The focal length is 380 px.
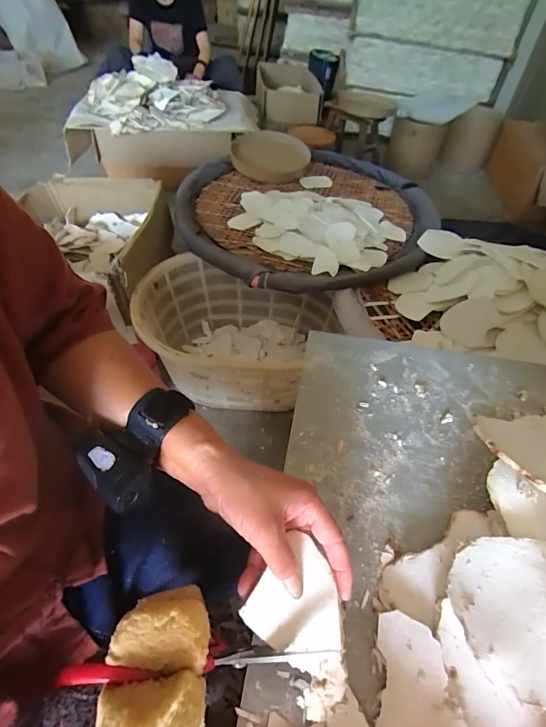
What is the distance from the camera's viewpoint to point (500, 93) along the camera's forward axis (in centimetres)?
213.1

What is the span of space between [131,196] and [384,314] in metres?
0.998

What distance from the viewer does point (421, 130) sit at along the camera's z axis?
214.5 cm

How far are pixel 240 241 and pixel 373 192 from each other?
608 mm

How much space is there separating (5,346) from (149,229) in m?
1.242

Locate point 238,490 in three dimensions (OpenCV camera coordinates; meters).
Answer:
(-0.024, 0.093, 0.272)

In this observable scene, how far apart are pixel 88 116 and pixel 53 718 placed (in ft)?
7.856

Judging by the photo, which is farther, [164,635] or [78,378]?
[78,378]

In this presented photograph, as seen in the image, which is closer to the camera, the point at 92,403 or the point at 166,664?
the point at 166,664

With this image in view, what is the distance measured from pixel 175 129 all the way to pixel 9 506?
2163 mm

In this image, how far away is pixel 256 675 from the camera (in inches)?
11.46

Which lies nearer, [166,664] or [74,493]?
[166,664]

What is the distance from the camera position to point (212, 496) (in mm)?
284

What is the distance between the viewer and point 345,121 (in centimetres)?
248.8

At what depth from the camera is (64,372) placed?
321 millimetres

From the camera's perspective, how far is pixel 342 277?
1.021 metres

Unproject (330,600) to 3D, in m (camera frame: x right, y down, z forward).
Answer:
(0.044, 0.179, 0.278)

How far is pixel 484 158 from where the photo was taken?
224.7 cm

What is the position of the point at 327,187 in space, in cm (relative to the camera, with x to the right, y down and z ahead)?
(22.5, -71.6, 154.3)

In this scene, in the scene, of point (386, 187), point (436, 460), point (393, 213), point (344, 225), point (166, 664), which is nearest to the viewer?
point (166, 664)

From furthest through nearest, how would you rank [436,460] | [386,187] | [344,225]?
[386,187] → [344,225] → [436,460]

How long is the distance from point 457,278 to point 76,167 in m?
2.115

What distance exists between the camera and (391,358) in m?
0.506
